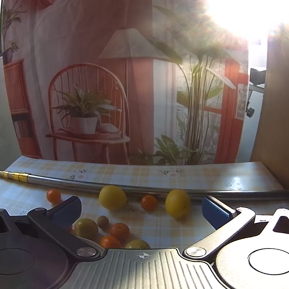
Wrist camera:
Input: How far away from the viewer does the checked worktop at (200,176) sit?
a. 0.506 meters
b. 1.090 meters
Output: a.
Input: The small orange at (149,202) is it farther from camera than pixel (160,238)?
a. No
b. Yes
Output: b.
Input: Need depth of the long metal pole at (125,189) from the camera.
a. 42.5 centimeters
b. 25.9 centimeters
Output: a.
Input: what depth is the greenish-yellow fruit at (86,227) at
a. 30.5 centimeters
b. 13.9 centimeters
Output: a.
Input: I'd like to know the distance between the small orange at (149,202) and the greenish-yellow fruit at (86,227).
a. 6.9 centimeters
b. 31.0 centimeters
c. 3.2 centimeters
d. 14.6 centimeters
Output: d.
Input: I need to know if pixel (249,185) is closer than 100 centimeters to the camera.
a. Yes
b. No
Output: a.
